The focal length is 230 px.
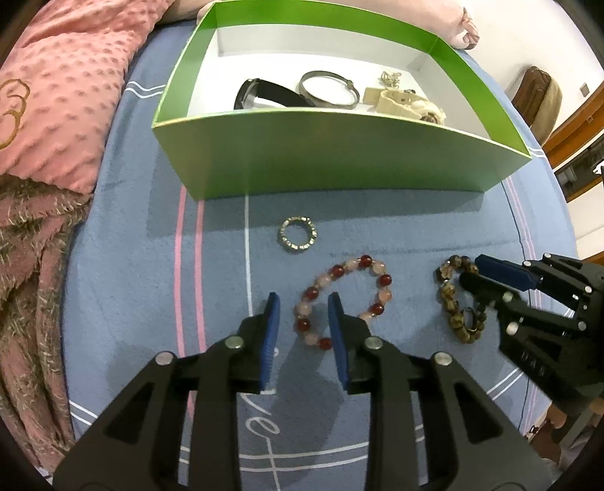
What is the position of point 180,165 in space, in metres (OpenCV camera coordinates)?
(-0.061, -0.039, 0.102)

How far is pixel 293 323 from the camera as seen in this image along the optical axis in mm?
129

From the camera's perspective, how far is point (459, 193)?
0.177m

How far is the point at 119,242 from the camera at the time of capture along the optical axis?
0.125m

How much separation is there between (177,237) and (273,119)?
0.311 ft

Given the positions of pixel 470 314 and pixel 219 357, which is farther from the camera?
pixel 470 314

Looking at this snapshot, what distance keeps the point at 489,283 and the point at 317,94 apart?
0.211 metres

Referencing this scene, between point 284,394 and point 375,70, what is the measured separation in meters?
0.327

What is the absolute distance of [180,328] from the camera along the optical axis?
0.118 m

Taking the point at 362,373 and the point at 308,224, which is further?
the point at 308,224

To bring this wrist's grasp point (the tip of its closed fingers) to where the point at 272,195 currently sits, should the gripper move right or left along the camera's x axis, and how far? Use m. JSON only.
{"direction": "left", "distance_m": 0.019}

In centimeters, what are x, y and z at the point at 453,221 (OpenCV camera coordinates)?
(12.8, -1.7, 16.6)

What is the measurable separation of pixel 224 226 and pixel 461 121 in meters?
0.267

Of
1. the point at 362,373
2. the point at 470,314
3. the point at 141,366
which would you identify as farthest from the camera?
the point at 470,314

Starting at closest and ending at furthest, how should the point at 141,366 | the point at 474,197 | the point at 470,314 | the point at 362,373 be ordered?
the point at 362,373
the point at 141,366
the point at 470,314
the point at 474,197

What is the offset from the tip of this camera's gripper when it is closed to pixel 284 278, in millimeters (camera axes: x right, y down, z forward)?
(-10, -13, 5)

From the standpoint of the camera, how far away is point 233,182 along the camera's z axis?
0.424 feet

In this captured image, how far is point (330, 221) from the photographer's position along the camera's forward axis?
15.0cm

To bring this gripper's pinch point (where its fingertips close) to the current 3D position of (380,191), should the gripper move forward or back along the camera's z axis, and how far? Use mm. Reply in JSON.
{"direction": "forward", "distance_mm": 32}

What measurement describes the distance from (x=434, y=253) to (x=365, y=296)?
6.7 centimetres

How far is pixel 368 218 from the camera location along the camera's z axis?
155 millimetres

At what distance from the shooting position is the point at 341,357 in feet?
0.253

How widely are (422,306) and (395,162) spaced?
98 mm

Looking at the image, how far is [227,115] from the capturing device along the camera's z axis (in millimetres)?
79

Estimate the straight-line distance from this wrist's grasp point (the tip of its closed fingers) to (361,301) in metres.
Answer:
0.038

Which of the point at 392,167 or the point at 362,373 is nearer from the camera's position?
the point at 362,373

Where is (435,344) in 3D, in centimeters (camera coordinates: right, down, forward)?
(9.6, 7.3, 13.5)
